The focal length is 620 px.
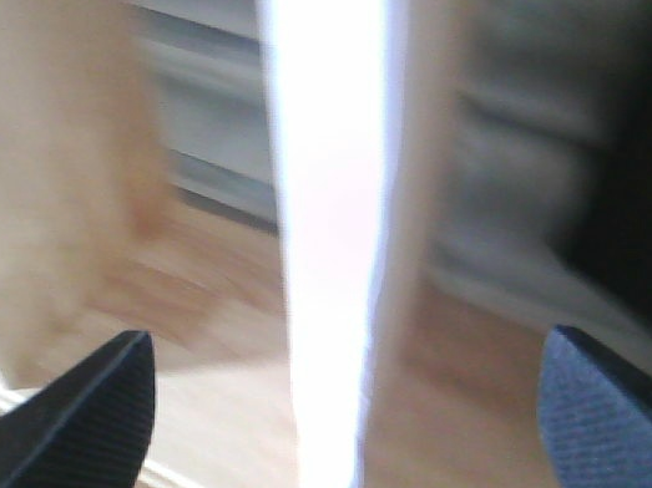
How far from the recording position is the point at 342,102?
0.142 meters

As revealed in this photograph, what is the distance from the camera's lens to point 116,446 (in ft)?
0.318

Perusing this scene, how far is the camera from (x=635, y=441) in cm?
8.2

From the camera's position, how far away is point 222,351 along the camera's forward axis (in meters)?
0.607

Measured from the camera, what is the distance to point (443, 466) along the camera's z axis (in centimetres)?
51.4

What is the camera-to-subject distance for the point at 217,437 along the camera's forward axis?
553 mm

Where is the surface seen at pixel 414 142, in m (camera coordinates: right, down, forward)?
(0.033, -0.038, 0.223)

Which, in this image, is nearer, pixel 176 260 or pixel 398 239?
pixel 398 239

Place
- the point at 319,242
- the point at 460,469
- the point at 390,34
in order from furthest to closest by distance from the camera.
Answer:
the point at 460,469 > the point at 319,242 > the point at 390,34

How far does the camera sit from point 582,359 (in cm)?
9.8

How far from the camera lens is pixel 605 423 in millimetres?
91

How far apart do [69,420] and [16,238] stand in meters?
0.491

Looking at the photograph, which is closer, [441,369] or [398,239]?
[398,239]

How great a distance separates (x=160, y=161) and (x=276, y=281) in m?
0.178

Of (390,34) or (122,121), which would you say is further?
(122,121)

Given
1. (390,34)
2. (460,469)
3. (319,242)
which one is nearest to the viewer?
(390,34)

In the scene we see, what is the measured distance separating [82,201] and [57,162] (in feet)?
0.181

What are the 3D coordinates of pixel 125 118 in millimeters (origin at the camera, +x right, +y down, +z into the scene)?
(-188, -118, 582)

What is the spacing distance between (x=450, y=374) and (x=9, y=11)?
0.461 metres

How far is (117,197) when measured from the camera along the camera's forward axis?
0.614 meters

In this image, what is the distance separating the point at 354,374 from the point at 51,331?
1.466 feet

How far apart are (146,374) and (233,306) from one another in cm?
53.7

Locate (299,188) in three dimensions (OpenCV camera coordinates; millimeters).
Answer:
(-7, -16, 171)
